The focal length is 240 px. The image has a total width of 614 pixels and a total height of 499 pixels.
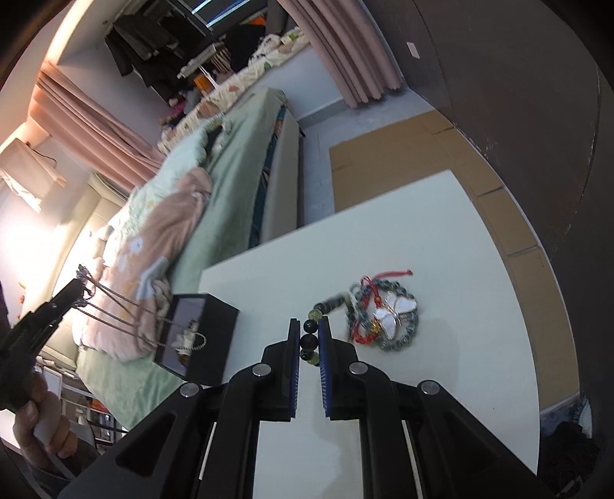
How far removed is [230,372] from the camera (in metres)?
0.274

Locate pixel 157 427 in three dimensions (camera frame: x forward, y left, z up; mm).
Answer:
(43, 41, -45)

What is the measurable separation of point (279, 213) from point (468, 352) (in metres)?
0.733

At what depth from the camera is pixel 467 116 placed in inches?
25.21

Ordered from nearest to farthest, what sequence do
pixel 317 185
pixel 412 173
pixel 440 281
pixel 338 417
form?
1. pixel 338 417
2. pixel 440 281
3. pixel 412 173
4. pixel 317 185

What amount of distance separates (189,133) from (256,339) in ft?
6.273

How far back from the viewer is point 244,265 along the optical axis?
366 mm

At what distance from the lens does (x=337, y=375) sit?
0.244 feet

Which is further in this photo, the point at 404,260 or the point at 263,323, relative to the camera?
the point at 263,323

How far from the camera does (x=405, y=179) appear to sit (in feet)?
2.811

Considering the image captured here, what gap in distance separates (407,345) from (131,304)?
542 millimetres

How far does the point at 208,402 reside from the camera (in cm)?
6.2

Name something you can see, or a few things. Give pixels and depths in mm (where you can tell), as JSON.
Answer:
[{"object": "box", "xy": [203, 329], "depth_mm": 265}, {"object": "bead bracelet", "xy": [309, 341]}, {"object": "white butterfly pendant", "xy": [393, 311], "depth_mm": 197}]

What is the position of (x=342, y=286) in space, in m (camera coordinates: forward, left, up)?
(0.252, -0.039, -0.025)

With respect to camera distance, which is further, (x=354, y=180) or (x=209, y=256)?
(x=354, y=180)

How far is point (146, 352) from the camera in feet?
1.347

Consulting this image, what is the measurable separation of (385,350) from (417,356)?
0.101ft

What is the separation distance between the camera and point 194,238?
1.798ft
